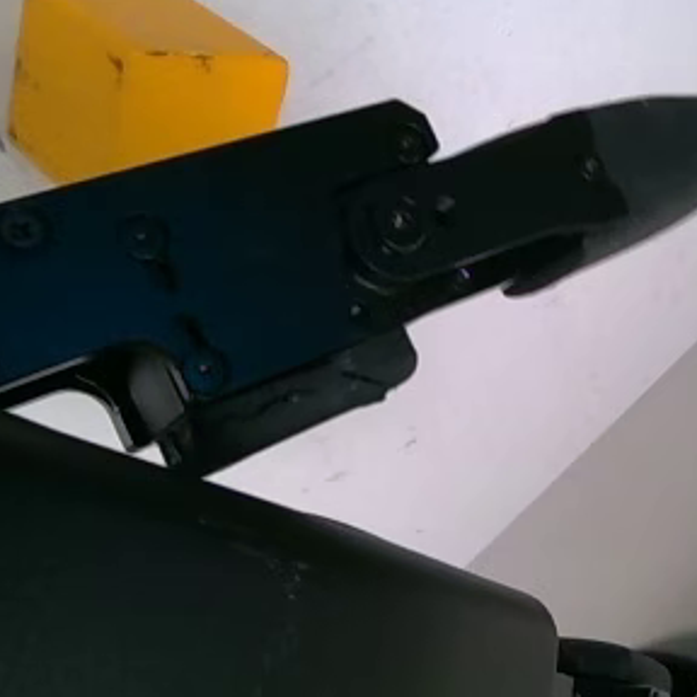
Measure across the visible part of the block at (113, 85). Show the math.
Actual size ≈ 6.8 cm
Endpoints: (16, 71), (279, 109)
Size in the image = √((279 - 16)² + (109 - 71)²) = 266 px
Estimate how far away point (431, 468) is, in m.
0.559
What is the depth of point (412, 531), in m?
0.593
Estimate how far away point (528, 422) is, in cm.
62.2
